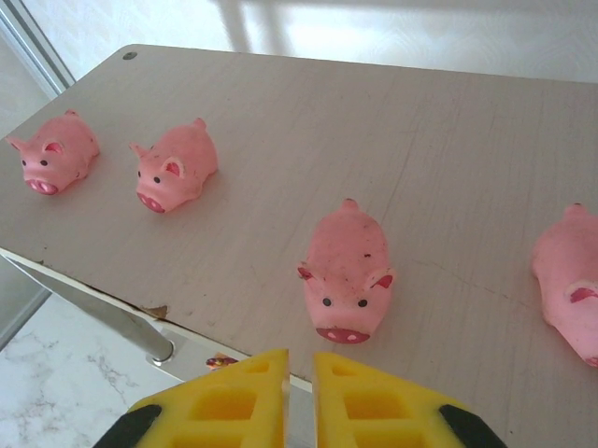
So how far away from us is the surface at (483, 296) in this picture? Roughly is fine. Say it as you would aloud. Thirteen centimetres
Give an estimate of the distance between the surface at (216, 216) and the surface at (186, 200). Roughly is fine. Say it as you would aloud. Two centimetres
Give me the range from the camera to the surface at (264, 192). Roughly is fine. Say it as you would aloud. Eighteen centimetres
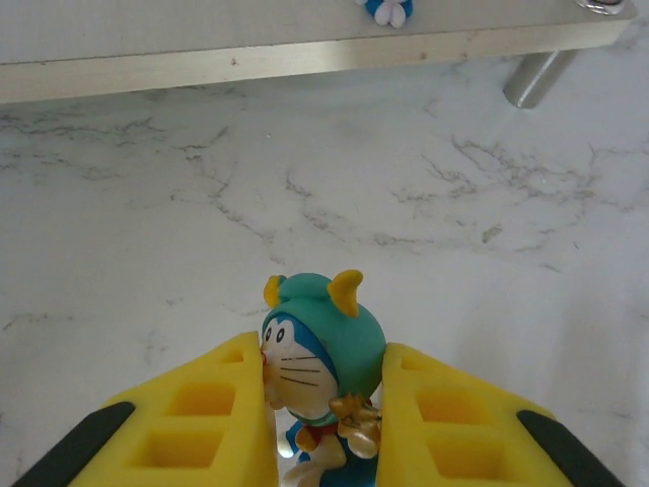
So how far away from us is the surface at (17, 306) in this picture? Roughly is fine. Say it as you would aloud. Fifteen centimetres
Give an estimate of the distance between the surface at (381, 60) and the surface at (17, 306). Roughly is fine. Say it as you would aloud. Eighteen centimetres
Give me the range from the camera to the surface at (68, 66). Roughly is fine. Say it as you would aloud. Thirteen centimetres
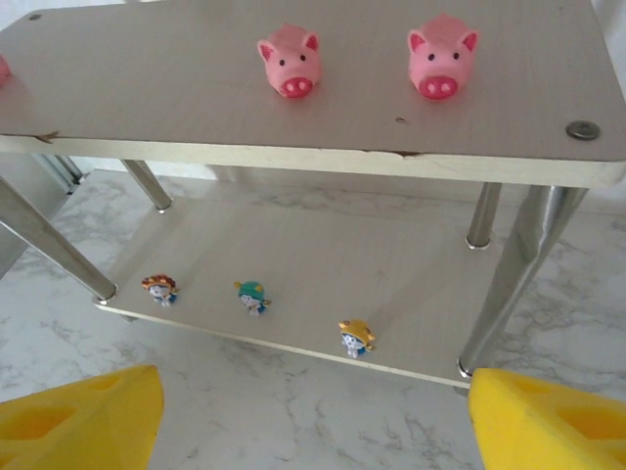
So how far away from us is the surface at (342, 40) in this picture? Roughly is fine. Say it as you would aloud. Twenty-five centimetres
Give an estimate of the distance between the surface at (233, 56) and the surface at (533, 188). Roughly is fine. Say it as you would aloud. Twenty-one centimetres
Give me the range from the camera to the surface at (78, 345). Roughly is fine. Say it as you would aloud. Fifty-five centimetres
